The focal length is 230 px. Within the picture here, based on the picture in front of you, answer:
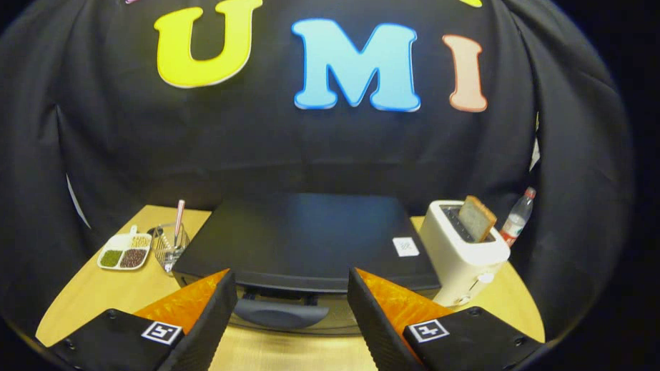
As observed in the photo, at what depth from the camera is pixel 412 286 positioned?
0.755 feet

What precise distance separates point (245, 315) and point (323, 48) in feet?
2.220

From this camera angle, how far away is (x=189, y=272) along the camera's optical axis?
212 millimetres

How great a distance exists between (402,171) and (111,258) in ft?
2.849

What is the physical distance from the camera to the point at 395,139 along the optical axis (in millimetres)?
665

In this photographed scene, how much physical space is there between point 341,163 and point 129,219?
705 mm

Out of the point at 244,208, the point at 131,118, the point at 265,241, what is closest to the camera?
the point at 265,241

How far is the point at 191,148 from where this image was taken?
572mm

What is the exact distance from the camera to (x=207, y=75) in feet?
1.607

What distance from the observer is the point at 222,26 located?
1.434 ft

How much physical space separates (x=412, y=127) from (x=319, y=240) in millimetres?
527

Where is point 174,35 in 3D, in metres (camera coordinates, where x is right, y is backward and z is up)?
(-0.428, -0.406, 0.509)

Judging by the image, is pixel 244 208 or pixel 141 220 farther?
pixel 141 220

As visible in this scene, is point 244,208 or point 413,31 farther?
point 413,31

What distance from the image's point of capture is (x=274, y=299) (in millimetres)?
223

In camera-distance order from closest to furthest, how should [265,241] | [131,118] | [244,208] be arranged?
[265,241] < [244,208] < [131,118]

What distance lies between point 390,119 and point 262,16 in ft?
1.682

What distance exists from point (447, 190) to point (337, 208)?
0.553m

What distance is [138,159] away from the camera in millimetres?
537

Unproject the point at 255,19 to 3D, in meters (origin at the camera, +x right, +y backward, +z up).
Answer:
(-0.183, -0.451, 0.533)

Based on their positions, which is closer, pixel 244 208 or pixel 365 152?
pixel 244 208

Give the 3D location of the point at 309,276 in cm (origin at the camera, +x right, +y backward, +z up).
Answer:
(-2.0, -24.1, -11.8)

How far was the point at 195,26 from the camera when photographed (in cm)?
41.4
